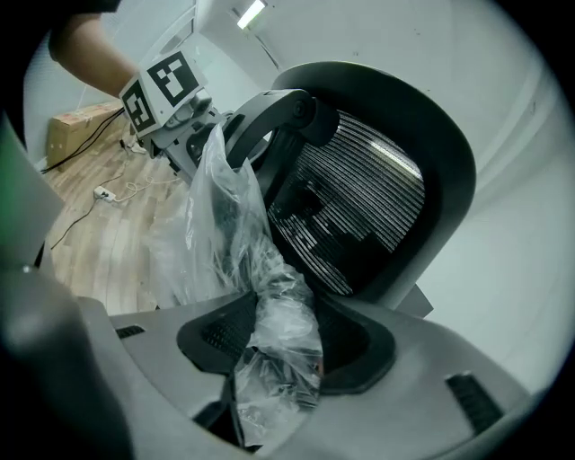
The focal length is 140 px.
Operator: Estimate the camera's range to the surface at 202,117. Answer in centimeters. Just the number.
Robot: 14.1
